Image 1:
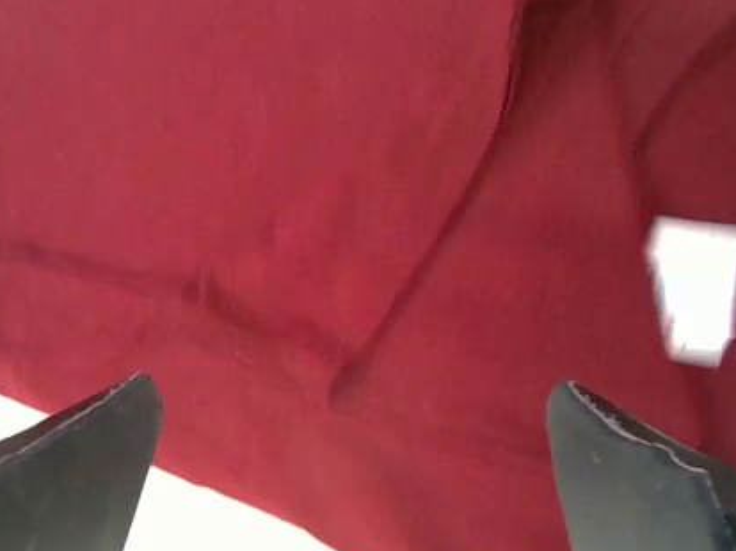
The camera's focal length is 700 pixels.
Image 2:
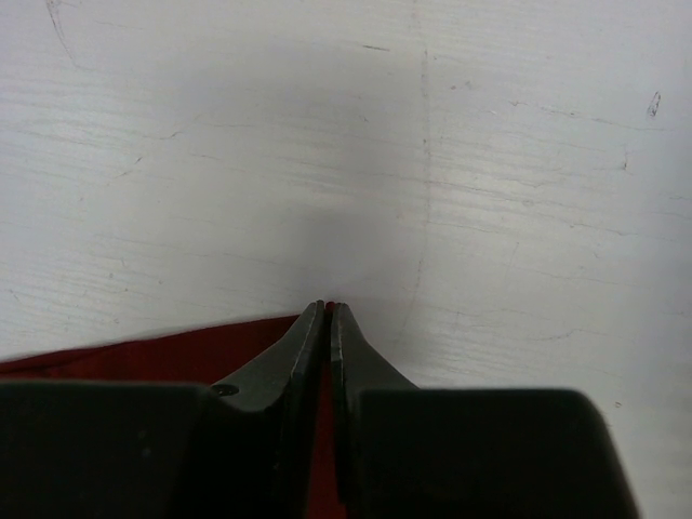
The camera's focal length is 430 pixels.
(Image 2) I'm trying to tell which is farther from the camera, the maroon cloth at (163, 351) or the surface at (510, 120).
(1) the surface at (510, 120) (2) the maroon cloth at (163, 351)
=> (2)
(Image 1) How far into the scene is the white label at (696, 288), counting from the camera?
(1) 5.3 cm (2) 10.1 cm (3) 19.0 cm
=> (3)
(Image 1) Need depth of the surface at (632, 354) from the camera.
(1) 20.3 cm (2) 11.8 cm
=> (1)
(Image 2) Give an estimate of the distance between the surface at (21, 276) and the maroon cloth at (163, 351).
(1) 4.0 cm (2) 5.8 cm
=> (2)
